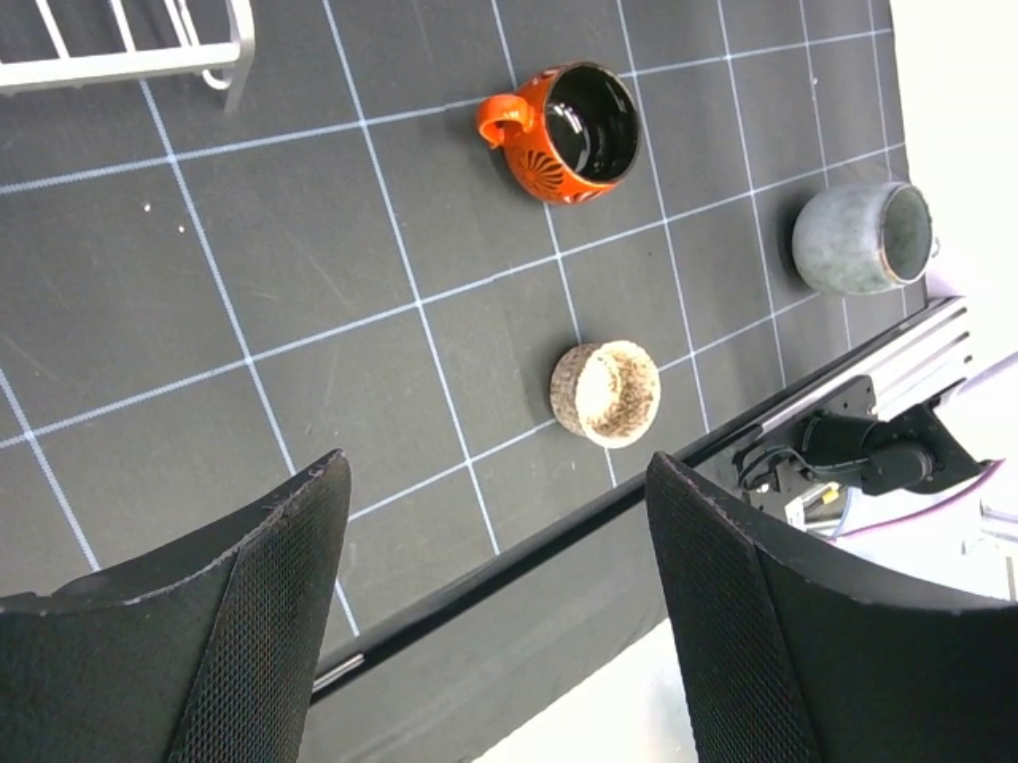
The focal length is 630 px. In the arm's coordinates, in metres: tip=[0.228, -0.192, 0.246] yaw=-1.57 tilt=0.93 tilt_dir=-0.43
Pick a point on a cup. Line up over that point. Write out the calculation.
Cup: at (567, 127)
Where the gripper would land: (295, 396)
Offset right in the picture ≈ 0.165 m
Offset up in the picture ≈ 0.170 m
Picture right, in the arm's axes = (cos(yaw), sin(yaw)) = (cos(-1.57), sin(-1.57)) = (0.001, -1.000)
Picture up, in the arm's axes = (-sin(yaw), cos(yaw)) = (1.000, 0.001)
Move = offset right · picture right + offset up · picture up = 0.165 · (0.001, -1.000) + 0.170 · (1.000, 0.001) = (0.170, -0.165) m
Goal = tip + move = (0.228, -0.192) + (0.170, -0.165) = (0.398, -0.357) m
Distance to move = √(0.170² + (-0.165)²) = 0.237 m
Lined up before moving (within 0.02 m)? 0.237 ≥ 0.02, so no
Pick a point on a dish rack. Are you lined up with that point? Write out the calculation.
Dish rack: at (193, 56)
Where the gripper would land: (295, 396)
Offset right in the picture ≈ -0.054 m
Offset up in the picture ≈ 0.146 m
Picture right, in the arm's axes = (cos(yaw), sin(yaw)) = (cos(-1.57), sin(-1.57)) = (0.001, -1.000)
Picture up, in the arm's axes = (-sin(yaw), cos(yaw)) = (1.000, 0.001)
Move = offset right · picture right + offset up · picture up = -0.054 · (0.001, -1.000) + 0.146 · (1.000, 0.001) = (0.146, 0.054) m
Goal = tip + move = (0.228, -0.192) + (0.146, 0.054) = (0.374, -0.138) m
Distance to move = √(0.146² + 0.054²) = 0.156 m
Lined up (within 0.02 m)? 0.156 ≥ 0.02, so no
